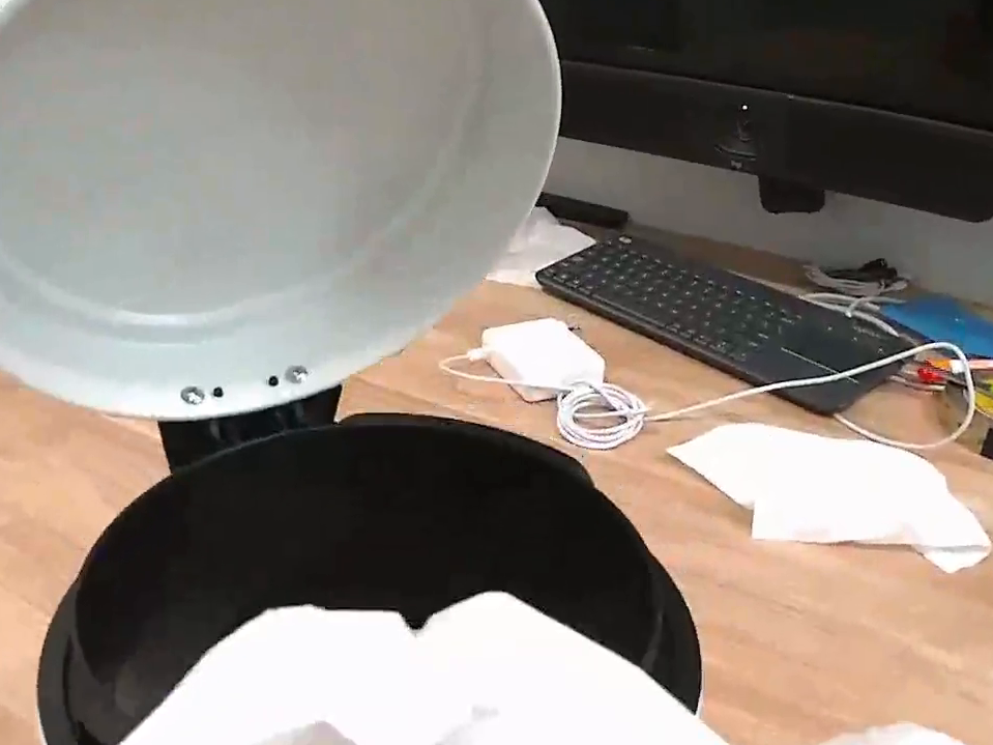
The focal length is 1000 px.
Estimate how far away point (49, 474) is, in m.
0.747
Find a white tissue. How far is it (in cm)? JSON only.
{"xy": [816, 491], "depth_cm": 68.3}
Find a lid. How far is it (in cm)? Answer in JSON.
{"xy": [245, 98], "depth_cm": 27.5}
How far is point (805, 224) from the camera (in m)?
1.050
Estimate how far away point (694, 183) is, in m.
1.112
